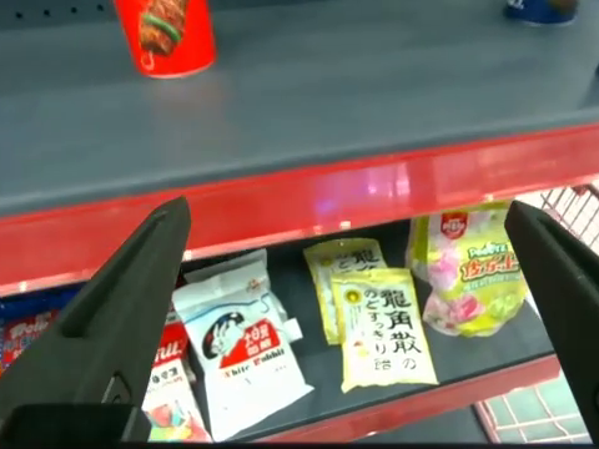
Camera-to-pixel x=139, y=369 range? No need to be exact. 93mm
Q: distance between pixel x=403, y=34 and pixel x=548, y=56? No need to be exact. 125mm
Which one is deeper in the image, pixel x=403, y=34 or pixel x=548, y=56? Pixel x=403, y=34
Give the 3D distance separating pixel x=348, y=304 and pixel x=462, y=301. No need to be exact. 164mm
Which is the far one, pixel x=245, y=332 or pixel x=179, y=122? Pixel x=245, y=332
